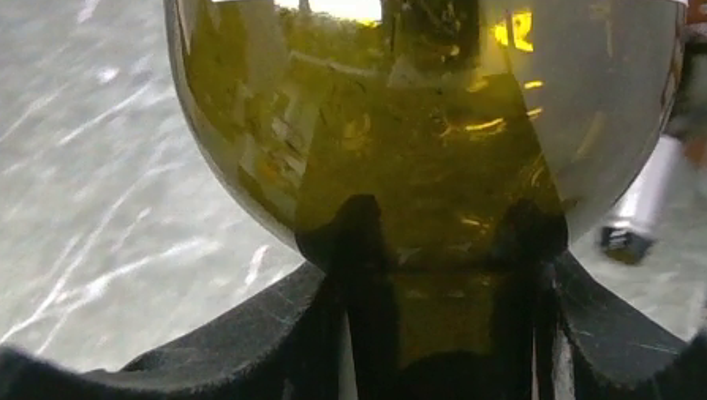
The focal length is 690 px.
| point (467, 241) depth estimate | 89mm |
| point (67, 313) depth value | 560mm |
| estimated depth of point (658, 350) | 74mm |
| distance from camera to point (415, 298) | 97mm |
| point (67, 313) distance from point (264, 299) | 500mm |
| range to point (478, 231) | 88mm |
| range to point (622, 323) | 85mm |
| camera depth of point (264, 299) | 104mm |
